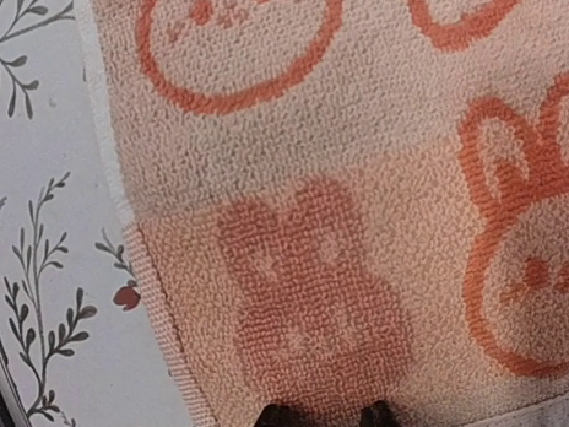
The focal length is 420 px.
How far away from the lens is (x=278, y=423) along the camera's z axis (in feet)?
0.28

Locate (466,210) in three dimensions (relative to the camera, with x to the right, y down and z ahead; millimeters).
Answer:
(38, -1, 83)

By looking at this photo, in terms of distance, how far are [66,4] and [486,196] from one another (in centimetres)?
11.9

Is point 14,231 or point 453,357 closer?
point 453,357

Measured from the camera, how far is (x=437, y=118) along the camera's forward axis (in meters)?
0.08

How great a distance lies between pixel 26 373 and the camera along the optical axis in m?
0.11

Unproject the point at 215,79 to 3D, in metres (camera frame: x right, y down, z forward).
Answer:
(-0.016, -0.030, 0.090)

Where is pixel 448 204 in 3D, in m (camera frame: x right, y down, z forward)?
(0.034, -0.002, 0.083)

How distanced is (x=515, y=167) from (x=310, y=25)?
54 mm

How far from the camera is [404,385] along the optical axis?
0.293ft

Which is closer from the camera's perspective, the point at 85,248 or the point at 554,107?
the point at 554,107

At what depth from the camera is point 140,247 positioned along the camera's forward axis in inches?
3.83

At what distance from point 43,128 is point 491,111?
11.3 cm

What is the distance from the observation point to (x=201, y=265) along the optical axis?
95mm

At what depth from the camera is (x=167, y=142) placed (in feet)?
0.31

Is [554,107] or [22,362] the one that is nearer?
[554,107]

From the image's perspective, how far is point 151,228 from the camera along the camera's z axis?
0.10m

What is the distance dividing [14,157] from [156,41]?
0.182 feet

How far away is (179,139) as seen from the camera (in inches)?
3.64

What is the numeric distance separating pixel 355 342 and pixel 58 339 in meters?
0.09

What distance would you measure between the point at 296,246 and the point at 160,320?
40 mm
